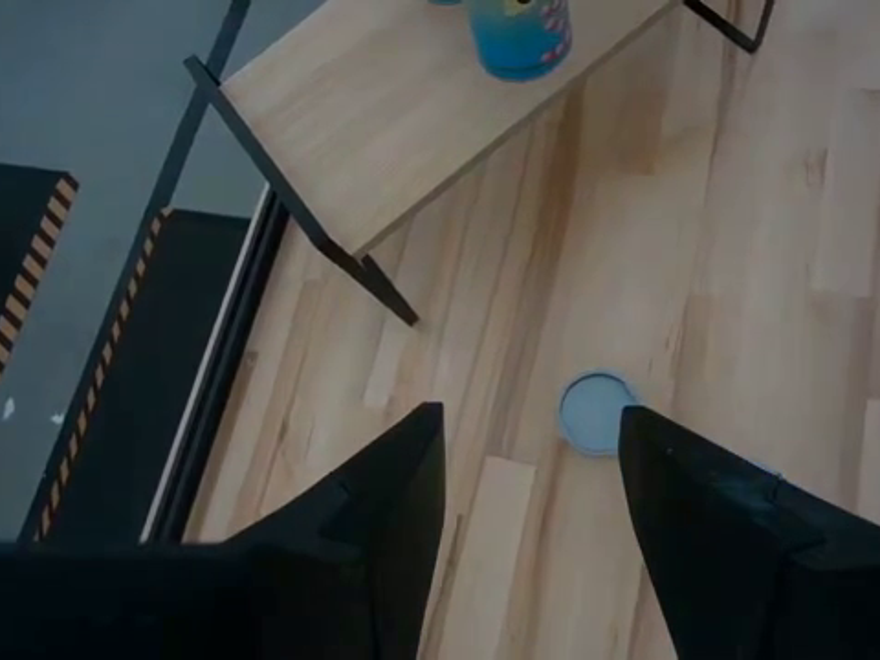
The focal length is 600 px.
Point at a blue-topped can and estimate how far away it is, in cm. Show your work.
Position in the image: (519, 28)
Edges: (475, 40), (571, 40)
Span in the image = 571 - 475 = 96 px
Physical span ≈ 6.3 cm
Distance = focal length × physical span / span in the image = 600 × 6.3 / 96 = 39.4 cm
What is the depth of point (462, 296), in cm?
52.9
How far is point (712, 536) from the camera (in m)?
0.073
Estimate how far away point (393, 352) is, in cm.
52.8
